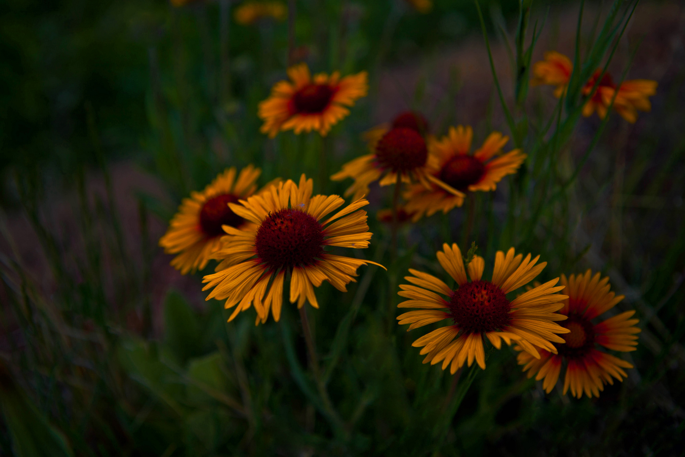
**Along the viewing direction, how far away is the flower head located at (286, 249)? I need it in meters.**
It's roughly 0.189 meters from the lens.

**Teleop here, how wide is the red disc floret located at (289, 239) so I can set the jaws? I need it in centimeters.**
About 2.5 centimeters.

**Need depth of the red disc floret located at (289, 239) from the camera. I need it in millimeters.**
Approximately 188 millimeters.

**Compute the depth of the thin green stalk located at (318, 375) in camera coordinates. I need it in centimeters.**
Its depth is about 21.6 centimeters.

